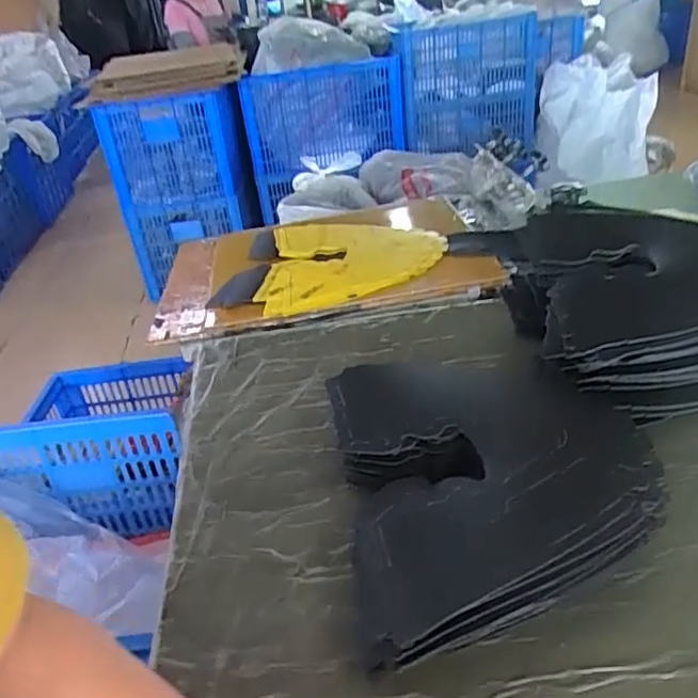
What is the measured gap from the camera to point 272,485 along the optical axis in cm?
54.4

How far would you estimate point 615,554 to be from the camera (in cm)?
39.9

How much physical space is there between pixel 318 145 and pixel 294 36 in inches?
19.99

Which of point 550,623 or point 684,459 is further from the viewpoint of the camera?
point 684,459

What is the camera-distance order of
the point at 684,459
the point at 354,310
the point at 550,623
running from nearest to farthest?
1. the point at 550,623
2. the point at 684,459
3. the point at 354,310

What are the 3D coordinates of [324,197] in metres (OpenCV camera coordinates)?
(-0.052, -0.324, 1.354)

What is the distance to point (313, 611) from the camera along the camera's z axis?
1.437 ft

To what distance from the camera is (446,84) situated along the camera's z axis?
2311 mm

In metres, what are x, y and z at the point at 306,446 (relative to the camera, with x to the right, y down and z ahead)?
(-0.039, 0.090, 0.581)

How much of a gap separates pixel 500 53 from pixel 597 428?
85.79 inches

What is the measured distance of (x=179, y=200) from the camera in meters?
2.237

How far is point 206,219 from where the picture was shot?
2.301 m

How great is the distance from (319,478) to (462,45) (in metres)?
2.103

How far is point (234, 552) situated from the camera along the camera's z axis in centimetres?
48.3

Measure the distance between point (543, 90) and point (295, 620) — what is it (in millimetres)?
2572

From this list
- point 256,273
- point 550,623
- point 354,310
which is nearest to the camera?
point 550,623

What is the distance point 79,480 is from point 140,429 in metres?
0.138

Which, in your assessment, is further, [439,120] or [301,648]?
[439,120]

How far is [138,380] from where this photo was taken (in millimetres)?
1417

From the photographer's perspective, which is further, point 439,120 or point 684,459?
point 439,120

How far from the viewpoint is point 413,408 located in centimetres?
50.5

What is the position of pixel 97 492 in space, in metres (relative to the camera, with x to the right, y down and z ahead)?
(-0.405, 0.232, 1.018)

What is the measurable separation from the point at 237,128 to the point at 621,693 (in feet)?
6.780
